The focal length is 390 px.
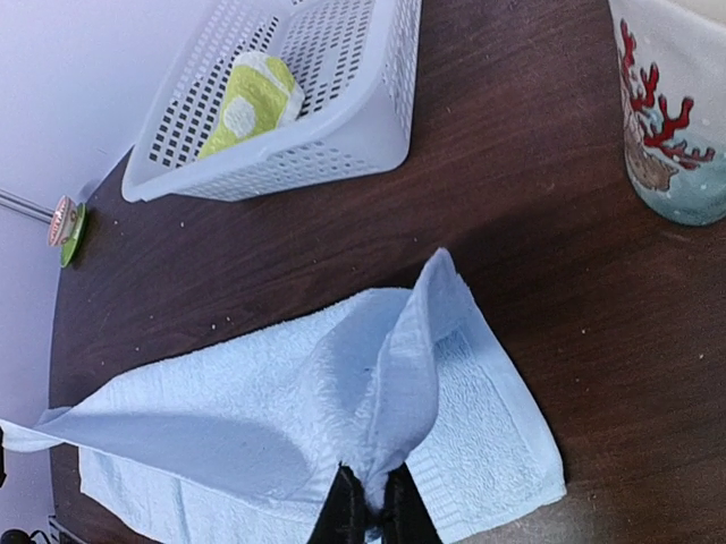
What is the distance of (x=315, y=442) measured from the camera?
0.225m

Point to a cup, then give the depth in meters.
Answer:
(675, 113), 0.091 meters

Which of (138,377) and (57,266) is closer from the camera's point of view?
(138,377)

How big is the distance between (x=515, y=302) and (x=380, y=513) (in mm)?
154

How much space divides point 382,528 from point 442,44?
0.325 metres

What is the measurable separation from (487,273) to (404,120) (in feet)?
0.360

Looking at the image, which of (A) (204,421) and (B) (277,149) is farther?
(A) (204,421)

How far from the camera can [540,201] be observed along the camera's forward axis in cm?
20.5

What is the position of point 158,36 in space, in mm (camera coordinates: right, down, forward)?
(-325, -360, 457)

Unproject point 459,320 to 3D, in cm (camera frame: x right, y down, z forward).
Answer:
(5.0, 2.8, 20.5)

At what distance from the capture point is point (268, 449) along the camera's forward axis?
247mm

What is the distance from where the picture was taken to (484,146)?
0.234 meters

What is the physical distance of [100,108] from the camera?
54.2 centimetres

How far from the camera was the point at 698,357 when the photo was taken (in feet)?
0.453

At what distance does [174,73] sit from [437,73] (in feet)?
0.836

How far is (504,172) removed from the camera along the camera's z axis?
0.222m

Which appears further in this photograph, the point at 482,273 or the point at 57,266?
the point at 57,266

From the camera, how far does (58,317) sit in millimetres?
636
